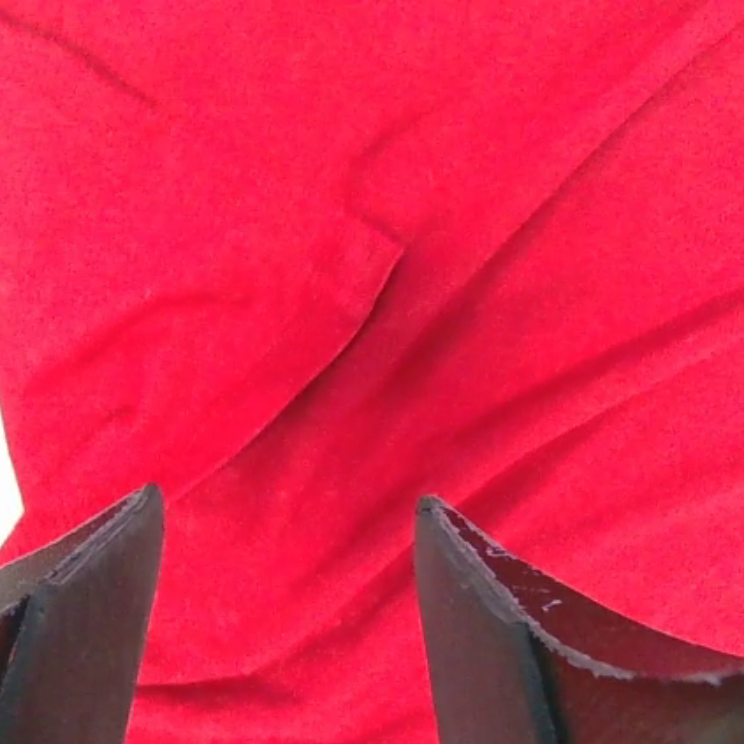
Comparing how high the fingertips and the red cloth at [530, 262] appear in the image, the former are lower.
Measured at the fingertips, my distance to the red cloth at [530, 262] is 14 cm.
